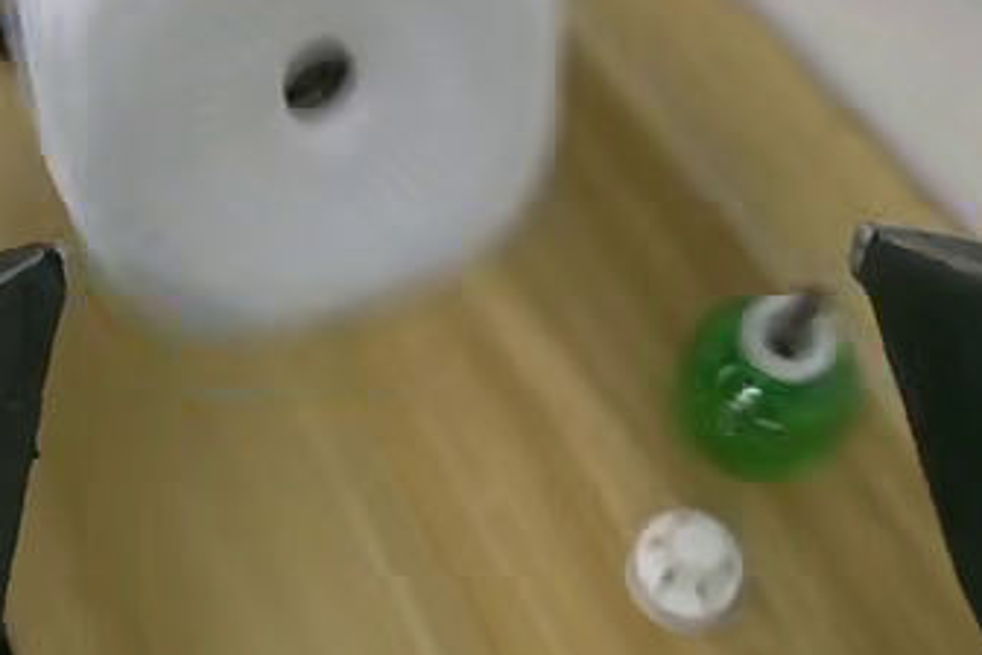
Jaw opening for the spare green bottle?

~0.047 m

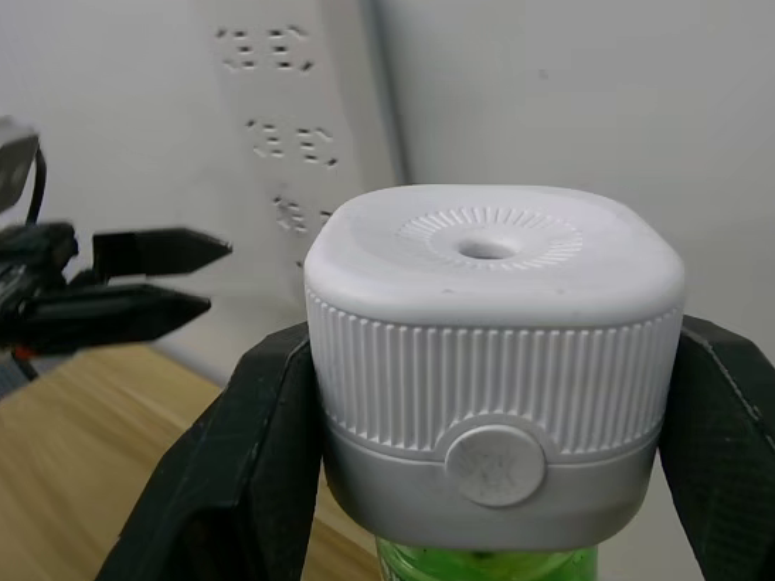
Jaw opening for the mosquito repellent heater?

~0.048 m

